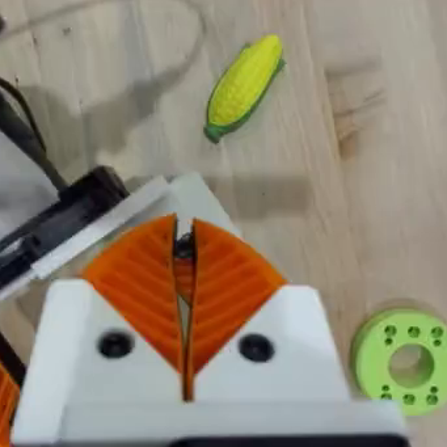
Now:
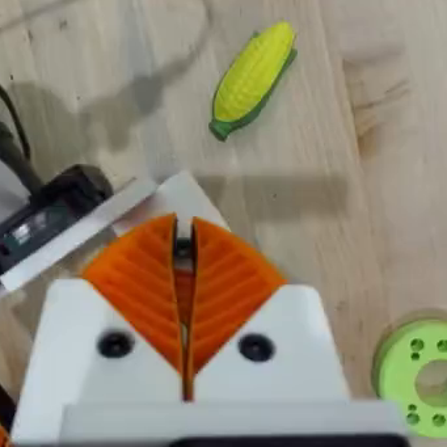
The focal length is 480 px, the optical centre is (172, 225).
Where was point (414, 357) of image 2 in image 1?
[388, 342]
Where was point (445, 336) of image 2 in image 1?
[414, 323]
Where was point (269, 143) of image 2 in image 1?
[258, 146]
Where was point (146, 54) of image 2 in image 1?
[144, 61]
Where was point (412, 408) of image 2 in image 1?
[385, 388]
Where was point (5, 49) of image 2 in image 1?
[11, 53]
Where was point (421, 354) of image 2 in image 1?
[393, 339]
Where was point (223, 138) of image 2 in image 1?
[216, 140]
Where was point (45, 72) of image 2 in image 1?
[48, 76]
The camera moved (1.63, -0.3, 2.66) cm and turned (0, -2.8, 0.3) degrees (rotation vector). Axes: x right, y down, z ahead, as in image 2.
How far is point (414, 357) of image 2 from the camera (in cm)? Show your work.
In image 1: (388, 342)
Lens distortion: small
With the camera's turn undone = (388, 342) rotated by (0, 2.8, -0.3) degrees = (417, 344)
Shift in y = 344 − 357 = -13 px
Pixels from centre = 344 − 225 = 119 px
Depth = (focal length × move down − pixels from centre × move ahead) ÷ shift = (480 × (-0.3) − 119 × 2.66) ÷ (-13) = (-144 − 316.54) ÷ (-13) = -460.54 ÷ (-13) = 35.4 cm
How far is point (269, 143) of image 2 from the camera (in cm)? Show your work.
In image 1: (258, 146)
Lens distortion: small
With the camera's turn undone = (258, 146) rotated by (0, 2.8, -0.3) degrees = (282, 145)
Shift in x = 282 − 269 = 13 px
Pixels from centre = 282 − 172 = 110 px
Depth = (focal length × move right − pixels from centre × move ahead) ÷ shift = (480 × 1.63 − 110 × 2.66) ÷ 13 = (782.4 − 292.6) ÷ 13 = 489.8 ÷ 13 = 37.7 cm
